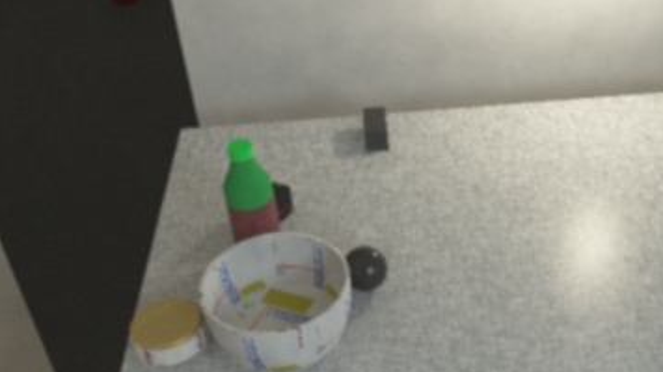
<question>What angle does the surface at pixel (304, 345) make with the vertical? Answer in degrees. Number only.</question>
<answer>6</answer>
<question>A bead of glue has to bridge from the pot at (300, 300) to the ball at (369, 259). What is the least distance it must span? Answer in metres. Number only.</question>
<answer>0.008</answer>
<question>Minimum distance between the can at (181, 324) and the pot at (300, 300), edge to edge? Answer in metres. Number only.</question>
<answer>0.007</answer>
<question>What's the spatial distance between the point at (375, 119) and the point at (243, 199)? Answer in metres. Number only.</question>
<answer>0.346</answer>
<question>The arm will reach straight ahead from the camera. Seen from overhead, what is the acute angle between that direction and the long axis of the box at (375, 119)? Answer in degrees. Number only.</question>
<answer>4</answer>
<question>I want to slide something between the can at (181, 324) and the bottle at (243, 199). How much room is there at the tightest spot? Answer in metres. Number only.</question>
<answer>0.093</answer>
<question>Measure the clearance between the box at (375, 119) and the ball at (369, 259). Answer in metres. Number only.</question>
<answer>0.265</answer>
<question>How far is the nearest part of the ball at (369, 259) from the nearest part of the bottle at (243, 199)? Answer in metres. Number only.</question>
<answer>0.090</answer>
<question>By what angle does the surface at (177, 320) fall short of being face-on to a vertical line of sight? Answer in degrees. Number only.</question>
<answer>0</answer>
